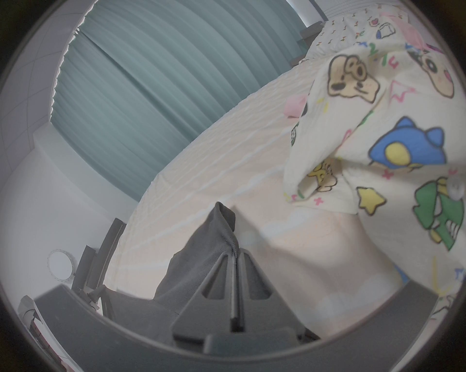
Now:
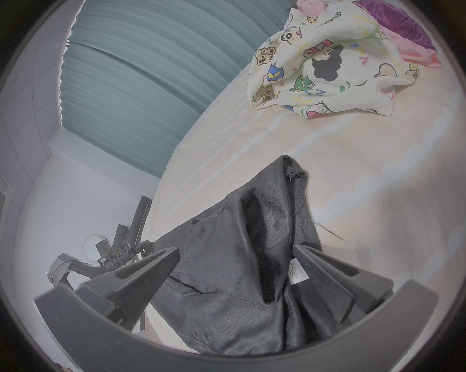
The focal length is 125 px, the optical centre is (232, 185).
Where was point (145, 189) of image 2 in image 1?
[120, 210]
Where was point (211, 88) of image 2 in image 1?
[206, 116]
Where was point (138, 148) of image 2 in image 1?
[119, 166]
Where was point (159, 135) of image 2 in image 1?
[143, 156]
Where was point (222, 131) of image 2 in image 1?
[209, 203]
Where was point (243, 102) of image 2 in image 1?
[250, 154]
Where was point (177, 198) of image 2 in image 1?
[137, 283]
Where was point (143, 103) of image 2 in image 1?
[131, 118]
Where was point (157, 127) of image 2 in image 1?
[142, 147]
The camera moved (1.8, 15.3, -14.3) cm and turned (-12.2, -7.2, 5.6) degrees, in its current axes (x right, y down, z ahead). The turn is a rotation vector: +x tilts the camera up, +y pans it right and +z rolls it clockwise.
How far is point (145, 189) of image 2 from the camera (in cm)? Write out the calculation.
Same point in image 1: (120, 210)
Lens distortion: too large to triangulate
Depth by eye ≈ 212.1 cm
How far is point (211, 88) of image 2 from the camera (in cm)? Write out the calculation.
Same point in image 1: (206, 116)
Lens distortion: too large to triangulate
Depth by eye ≈ 114.7 cm
